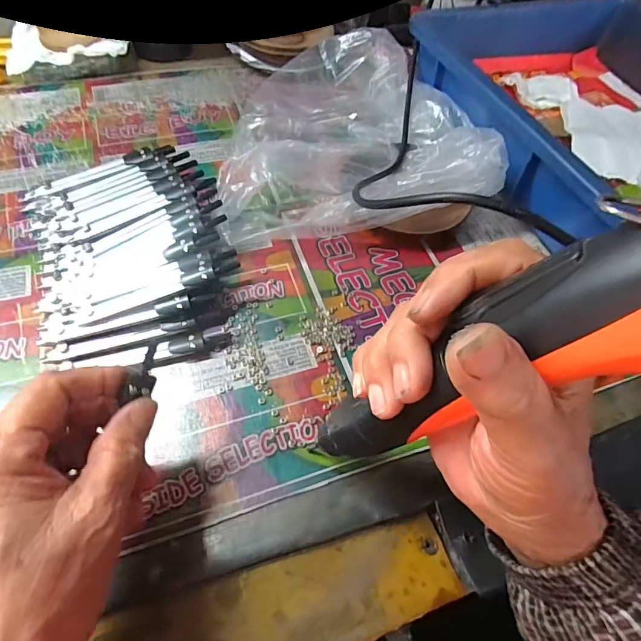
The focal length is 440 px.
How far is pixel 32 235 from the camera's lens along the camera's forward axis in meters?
0.344

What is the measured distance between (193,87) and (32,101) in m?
0.156

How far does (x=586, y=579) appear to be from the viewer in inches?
6.86

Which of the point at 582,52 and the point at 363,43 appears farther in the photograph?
the point at 582,52

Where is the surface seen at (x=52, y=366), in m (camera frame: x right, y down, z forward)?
(-0.176, 0.030, 0.288)

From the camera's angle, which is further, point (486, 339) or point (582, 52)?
point (582, 52)

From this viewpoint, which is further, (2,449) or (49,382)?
(49,382)

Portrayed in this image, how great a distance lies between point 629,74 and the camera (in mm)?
530

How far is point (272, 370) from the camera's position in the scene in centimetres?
29.7

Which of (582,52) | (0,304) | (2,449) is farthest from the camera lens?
(582,52)

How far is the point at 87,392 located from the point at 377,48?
443 mm

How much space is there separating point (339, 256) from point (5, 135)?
0.331 metres

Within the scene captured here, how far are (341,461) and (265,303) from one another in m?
0.128

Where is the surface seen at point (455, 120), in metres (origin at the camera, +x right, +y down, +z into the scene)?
(0.127, -0.188, 0.414)

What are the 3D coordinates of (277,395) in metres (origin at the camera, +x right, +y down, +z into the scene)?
(-0.028, 0.049, 0.287)

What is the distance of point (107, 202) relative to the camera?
0.338 metres

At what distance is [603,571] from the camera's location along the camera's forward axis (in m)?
0.172

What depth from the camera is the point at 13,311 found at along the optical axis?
12.11 inches

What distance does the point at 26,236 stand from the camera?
13.52 inches

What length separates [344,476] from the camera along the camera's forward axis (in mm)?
258

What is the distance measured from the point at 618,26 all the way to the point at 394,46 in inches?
11.11

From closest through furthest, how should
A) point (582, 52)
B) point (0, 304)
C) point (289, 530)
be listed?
point (289, 530), point (0, 304), point (582, 52)

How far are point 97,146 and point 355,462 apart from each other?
1.195ft
